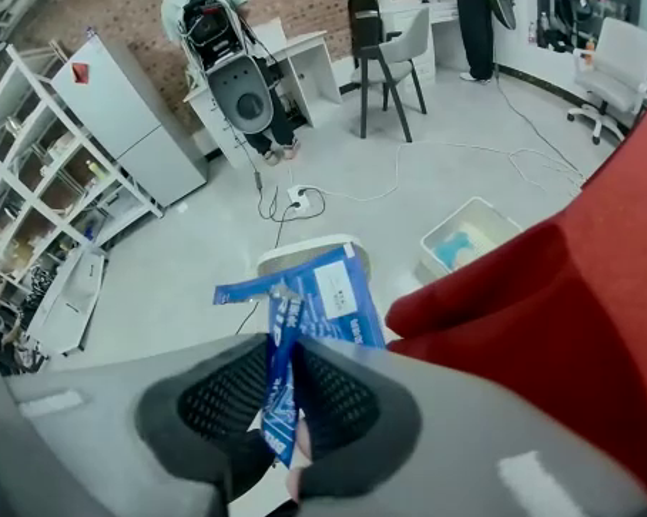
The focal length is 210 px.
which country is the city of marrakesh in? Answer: morocco
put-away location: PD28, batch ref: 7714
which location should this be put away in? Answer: it should be put away in PD28.
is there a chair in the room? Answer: yes, there is
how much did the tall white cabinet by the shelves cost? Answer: the photo doesn't show what it cost, so i can't tell.
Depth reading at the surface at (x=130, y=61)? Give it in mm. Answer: Depth: 850 mm.
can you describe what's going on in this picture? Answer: a gripper is holding a blue packet above a pale floor, with something red on the right and shelves, desks and chairs around the room.
